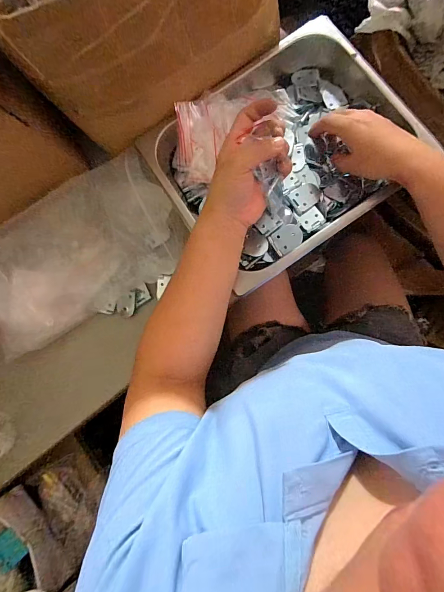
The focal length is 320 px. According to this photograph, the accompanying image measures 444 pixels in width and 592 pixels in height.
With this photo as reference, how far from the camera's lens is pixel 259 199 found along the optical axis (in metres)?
0.356

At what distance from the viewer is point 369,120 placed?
1.094 feet

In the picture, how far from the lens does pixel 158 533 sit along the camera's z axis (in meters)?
0.224

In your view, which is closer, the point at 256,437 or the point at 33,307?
the point at 256,437

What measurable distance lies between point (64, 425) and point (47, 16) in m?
0.528

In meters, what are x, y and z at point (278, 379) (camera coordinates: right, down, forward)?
(0.061, 0.084, 0.336)

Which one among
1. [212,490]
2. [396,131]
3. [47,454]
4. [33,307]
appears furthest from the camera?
[47,454]

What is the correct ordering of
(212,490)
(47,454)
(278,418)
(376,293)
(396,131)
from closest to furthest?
(212,490) → (278,418) → (396,131) → (47,454) → (376,293)

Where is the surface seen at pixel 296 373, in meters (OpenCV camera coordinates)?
(0.080, 0.080, 0.339)

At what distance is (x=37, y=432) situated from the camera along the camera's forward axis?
0.527 meters

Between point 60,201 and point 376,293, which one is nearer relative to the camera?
point 60,201

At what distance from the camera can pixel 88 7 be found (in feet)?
0.883

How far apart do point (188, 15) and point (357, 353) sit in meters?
0.402

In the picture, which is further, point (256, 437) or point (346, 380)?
point (346, 380)

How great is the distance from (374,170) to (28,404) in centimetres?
57.5

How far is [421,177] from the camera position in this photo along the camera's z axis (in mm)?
317

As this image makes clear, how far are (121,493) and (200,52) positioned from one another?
45.3cm

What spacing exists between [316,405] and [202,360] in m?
0.143

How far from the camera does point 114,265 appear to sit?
0.478 m

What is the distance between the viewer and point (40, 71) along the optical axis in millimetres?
321

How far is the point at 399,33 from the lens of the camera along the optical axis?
40.8 centimetres

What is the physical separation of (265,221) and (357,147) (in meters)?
0.141

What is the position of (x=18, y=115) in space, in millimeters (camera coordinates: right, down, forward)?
(-235, -213, 386)
